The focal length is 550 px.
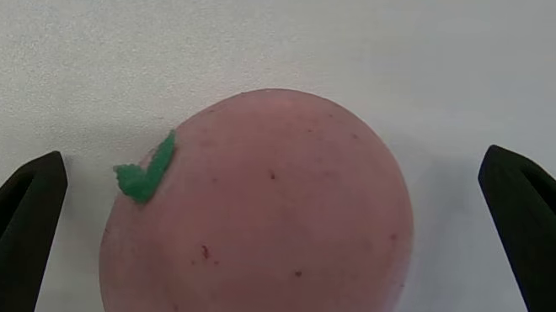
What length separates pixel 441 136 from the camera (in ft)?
0.509

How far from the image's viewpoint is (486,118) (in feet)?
0.517

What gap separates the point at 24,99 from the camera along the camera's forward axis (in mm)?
132

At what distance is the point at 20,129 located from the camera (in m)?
0.133

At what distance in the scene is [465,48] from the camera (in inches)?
6.10
